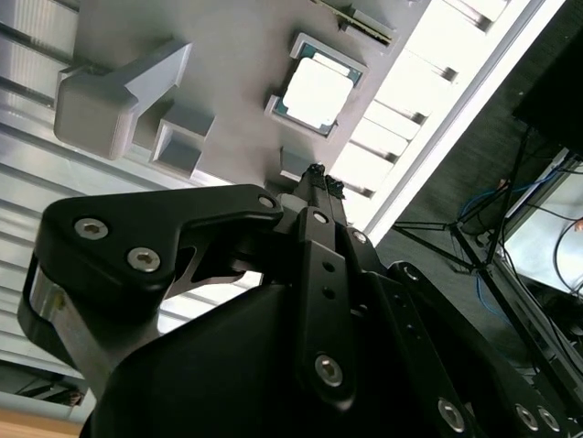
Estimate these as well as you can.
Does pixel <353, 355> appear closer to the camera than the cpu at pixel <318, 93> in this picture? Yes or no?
Yes.
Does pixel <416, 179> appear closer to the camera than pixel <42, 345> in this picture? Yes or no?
No.
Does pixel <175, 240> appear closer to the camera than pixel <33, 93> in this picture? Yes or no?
Yes.
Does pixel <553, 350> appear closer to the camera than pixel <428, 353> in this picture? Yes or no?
No.
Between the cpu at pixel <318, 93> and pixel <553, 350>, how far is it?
Approximately 104.3 cm.
